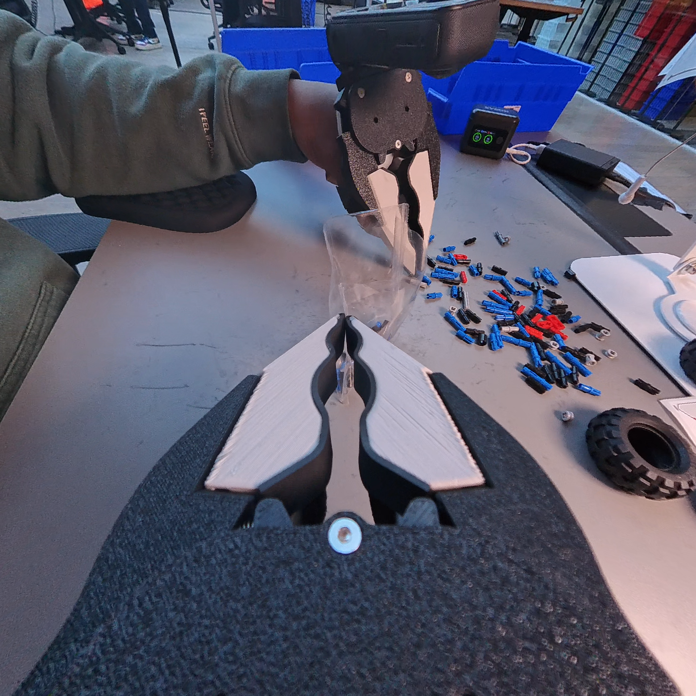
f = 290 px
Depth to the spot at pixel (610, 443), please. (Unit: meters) 0.182
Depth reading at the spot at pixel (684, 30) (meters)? 2.991
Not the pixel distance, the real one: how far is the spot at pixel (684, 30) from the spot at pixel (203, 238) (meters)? 5.480
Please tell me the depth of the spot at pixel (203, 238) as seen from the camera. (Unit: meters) 0.304
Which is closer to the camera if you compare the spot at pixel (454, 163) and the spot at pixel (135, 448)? spot at pixel (135, 448)
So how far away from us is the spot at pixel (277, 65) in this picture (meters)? 0.513
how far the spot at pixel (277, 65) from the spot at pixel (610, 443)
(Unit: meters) 0.709
